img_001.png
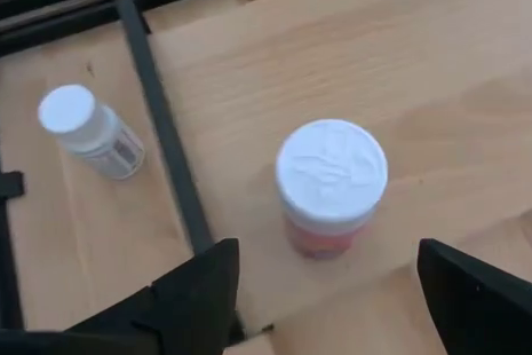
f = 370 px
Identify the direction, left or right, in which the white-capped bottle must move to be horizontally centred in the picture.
right
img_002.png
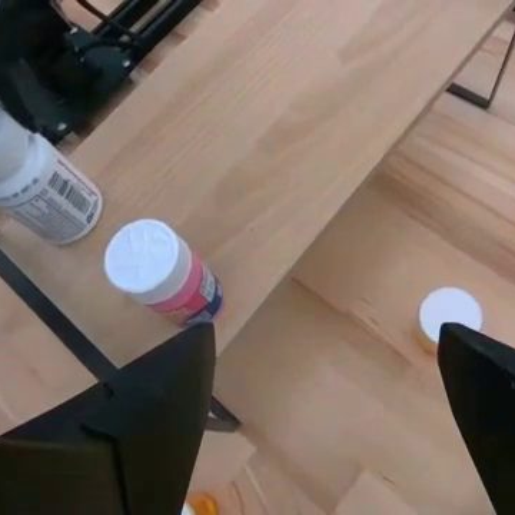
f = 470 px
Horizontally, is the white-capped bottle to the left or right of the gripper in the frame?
left
